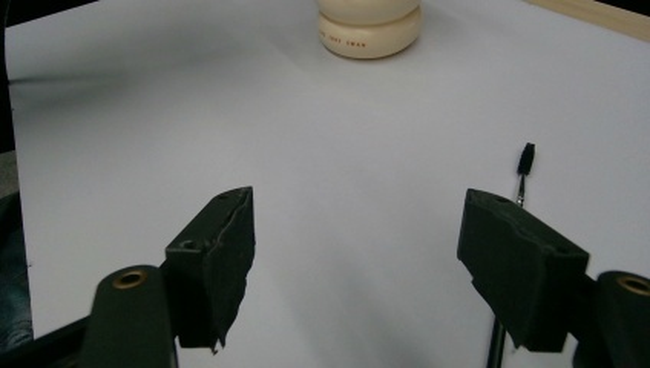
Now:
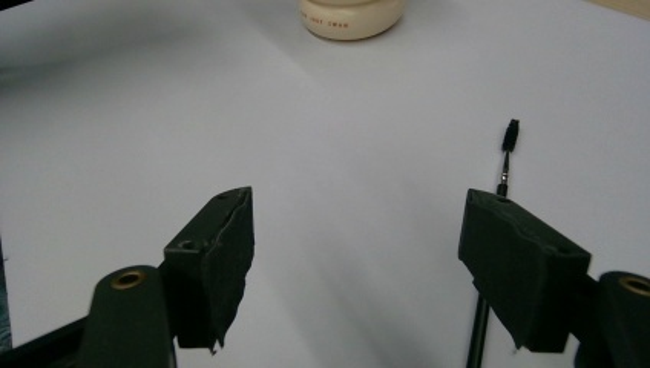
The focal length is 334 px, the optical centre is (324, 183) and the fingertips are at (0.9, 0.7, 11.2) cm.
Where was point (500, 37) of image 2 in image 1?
[515, 60]
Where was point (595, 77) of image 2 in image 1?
[611, 101]
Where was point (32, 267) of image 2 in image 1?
[48, 269]
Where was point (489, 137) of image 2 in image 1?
[504, 159]
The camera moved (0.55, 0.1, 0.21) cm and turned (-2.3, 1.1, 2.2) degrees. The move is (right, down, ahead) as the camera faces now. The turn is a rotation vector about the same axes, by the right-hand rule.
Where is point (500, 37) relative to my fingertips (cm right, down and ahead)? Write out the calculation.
In image 1: (515, 60)
Lens distortion: small
Corrected for the turn = (515, 60) rotated by (2.3, -1.1, -2.2) degrees = (504, 39)
Shift in x = 504 - 500 = 4 px, too small to triangulate
Estimated depth ≈ 28.7 cm
Right of the camera ≈ 15.3 cm
Down from the camera ≈ -12.7 cm
Offset = (right, down, depth) - fingertips = (15.3, -12.7, 28.7) - (0.9, 0.7, 11.2) = (14.4, -13.4, 17.5) cm
Would the fingertips close on that exact spot? no
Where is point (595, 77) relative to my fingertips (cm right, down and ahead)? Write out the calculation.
In image 1: (611, 101)
Lens distortion: small
Corrected for the turn = (611, 101) rotated by (2.3, -1.1, -2.2) degrees = (600, 77)
Shift in x = 600 - 595 = 5 px, too small to triangulate
Estimated depth ≈ 24.3 cm
Right of the camera ≈ 19.9 cm
Down from the camera ≈ -7.8 cm
Offset = (right, down, depth) - fingertips = (19.9, -7.8, 24.3) - (0.9, 0.7, 11.2) = (19.0, -8.5, 13.1) cm
Would the fingertips close on that exact spot? no
